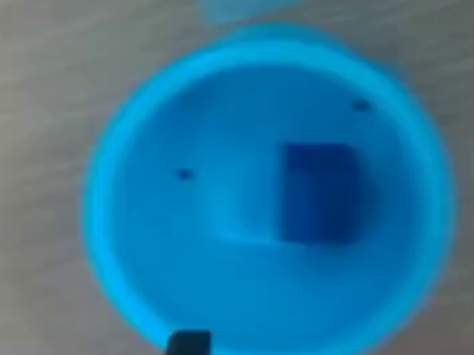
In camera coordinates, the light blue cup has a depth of 11.5 in.
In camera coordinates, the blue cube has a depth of 10.5 in.
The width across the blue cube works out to 1.1 in.
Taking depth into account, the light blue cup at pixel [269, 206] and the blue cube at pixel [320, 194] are 1.2 in apart.
